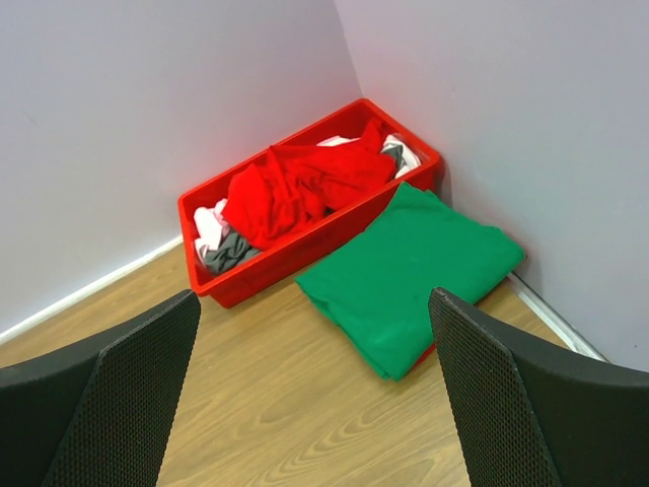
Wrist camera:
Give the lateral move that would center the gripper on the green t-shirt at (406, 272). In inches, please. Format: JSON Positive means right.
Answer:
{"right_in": 4}
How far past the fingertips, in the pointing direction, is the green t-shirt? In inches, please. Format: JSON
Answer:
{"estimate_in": 9}
